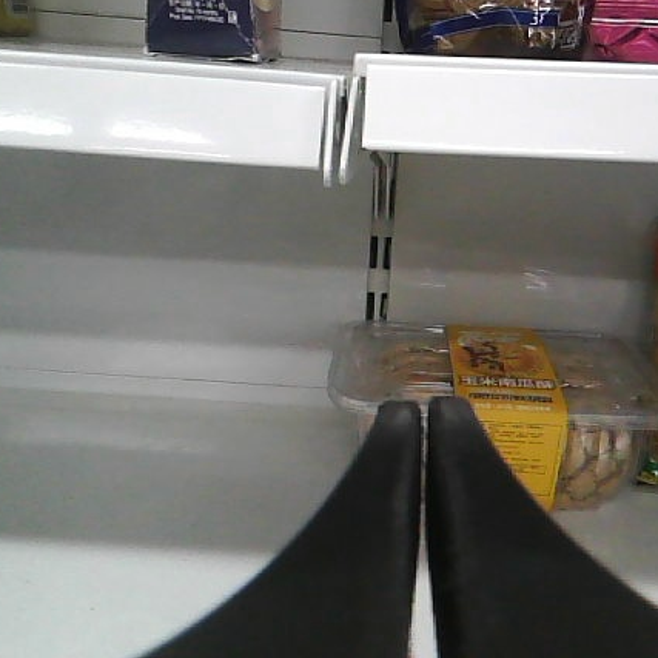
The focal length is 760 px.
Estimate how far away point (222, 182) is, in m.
0.618
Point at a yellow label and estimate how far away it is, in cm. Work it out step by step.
Location: (501, 365)
Edges: (482, 326), (552, 501)
Size in pixels = sqrt((552 - 482)^2 + (501 - 326)^2) = 188 px
Physical size ≈ 14.9 cm
Depth = focal length * physical size / size in pixels = 760 * 14.9 / 188 = 60.2 cm
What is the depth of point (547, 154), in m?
0.247
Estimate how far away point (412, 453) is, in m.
0.097
